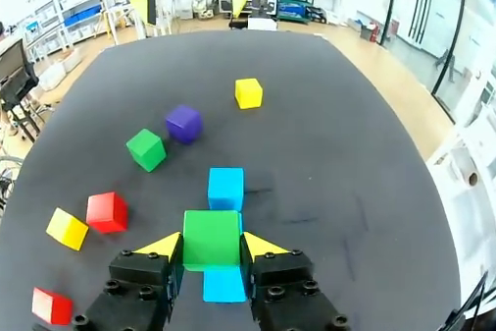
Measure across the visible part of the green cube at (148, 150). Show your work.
Actual size ≈ 4.1 cm
Opposite edges: (134, 136), (160, 162)
Apparent size = √((160 - 134)² + (162 - 136)²) = 37 px
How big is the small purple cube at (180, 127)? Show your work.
Actual size ≈ 4.4 cm
Opposite edges: (172, 137), (197, 111)
Apparent size = √((197 - 172)² + (137 - 111)²) = 36 px
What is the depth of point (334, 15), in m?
3.080
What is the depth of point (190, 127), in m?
0.235
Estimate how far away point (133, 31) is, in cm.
288.3
